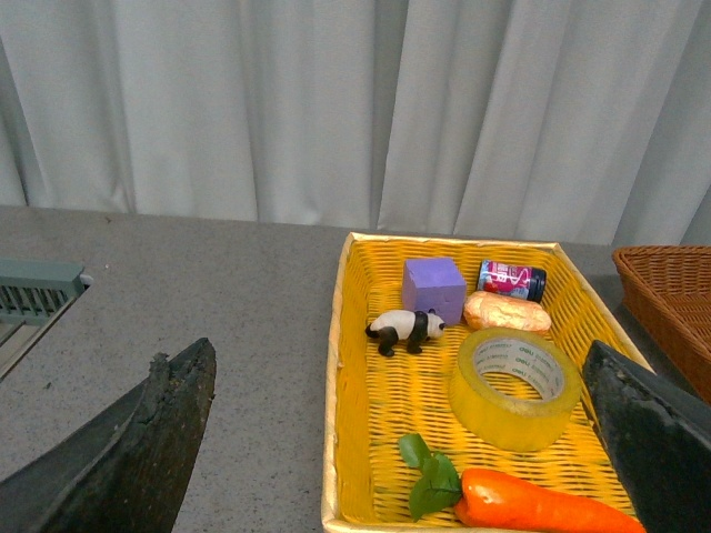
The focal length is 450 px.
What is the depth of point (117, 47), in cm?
60.5
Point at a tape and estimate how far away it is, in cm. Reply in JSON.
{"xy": [517, 424], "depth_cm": 37.1}
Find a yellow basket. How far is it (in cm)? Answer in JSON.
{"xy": [381, 399], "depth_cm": 43.2}
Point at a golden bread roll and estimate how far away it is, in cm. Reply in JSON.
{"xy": [487, 310], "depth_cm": 48.8}
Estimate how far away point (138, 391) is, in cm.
7.8
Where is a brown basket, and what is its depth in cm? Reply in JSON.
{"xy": [664, 278], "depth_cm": 60.0}
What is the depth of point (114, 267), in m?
0.615
